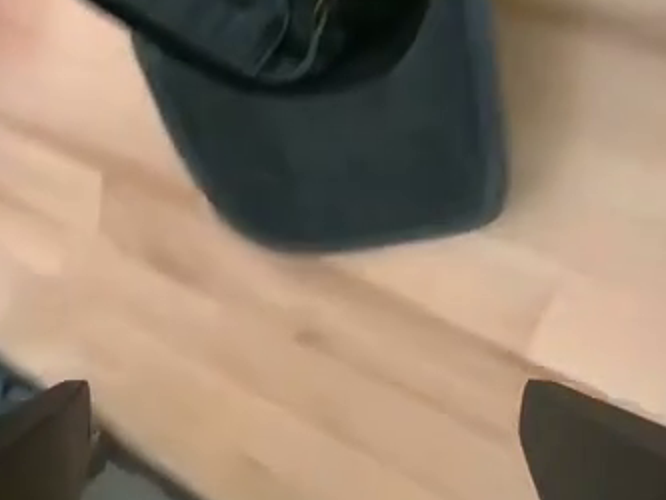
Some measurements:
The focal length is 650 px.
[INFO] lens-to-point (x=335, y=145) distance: 29.8 centimeters.
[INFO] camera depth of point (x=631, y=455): 8.4 centimeters.
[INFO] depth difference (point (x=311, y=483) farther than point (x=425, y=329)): 5.8 centimeters.
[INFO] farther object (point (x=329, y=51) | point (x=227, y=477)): Point (x=227, y=477).
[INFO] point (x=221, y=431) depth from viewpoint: 40.6 centimeters.
